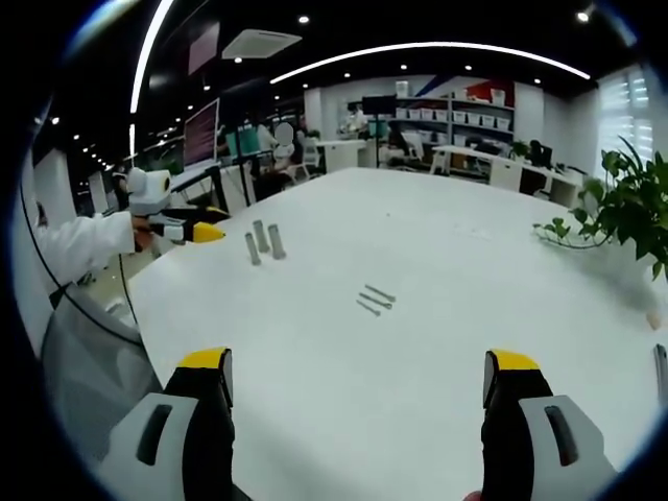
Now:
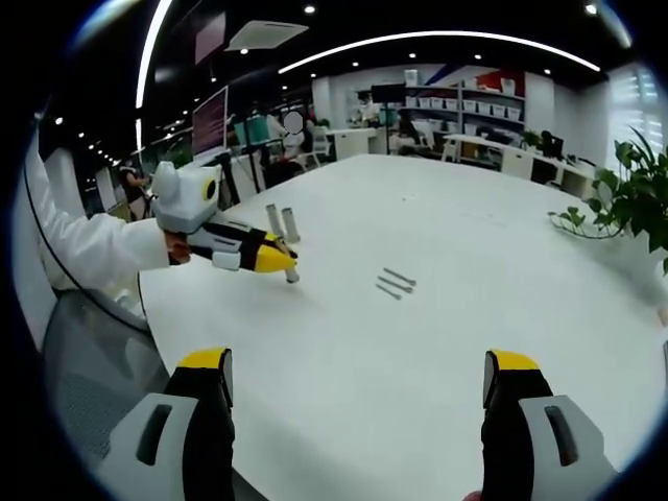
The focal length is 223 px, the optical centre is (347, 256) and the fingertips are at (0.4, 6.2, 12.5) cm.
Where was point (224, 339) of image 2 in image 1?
[219, 343]
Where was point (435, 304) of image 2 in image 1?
[415, 319]
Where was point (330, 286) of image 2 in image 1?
[312, 302]
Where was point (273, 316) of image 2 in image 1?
[259, 329]
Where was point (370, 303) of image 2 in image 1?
[352, 320]
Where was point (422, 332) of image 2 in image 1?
[401, 347]
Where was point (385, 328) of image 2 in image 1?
[365, 343]
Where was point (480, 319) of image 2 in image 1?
[461, 333]
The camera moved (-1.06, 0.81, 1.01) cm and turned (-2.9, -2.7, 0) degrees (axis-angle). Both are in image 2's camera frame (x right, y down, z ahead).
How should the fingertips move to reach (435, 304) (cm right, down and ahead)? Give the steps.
In image 1: (415, 319)
Lens distortion: small
With the camera's turn undone = (415, 319) rotated by (2.9, 2.7, 0) degrees = (426, 308)
Parallax in x = 426 - 435 = -9 px, too small to triangulate
Depth by eye: about 25.4 cm
Right of the camera: about 10.8 cm
Down from the camera: about 5.9 cm
From the fingertips = (right, down, depth) - fingertips = (10.8, 5.9, 25.4) - (0.4, 6.2, 12.5) = (10.4, -0.3, 12.9) cm
Would closing now pinch that exact spot? no
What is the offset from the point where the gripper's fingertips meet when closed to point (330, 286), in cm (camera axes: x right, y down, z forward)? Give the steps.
In image 1: (312, 302)
Lens distortion: small
With the camera's turn undone = (312, 302) rotated by (2.9, 2.7, 0) degrees = (323, 290)
Parallax in x = 323 - 330 = -7 px, too small to triangulate
Depth by eye: about 29.9 cm
Right of the camera = (x - centre x) * depth / focal length = (330 - 347) * 29.9 / 223 = -2.3 cm
Down from the camera = (y - centre y) * depth / focal length = (286 - 256) * 29.9 / 223 = 4.0 cm
From the fingertips = (right, down, depth) - fingertips = (-2.3, 4.0, 29.9) - (0.4, 6.2, 12.5) = (-2.7, -2.2, 17.4) cm
Would closing now pinch that exact spot? no
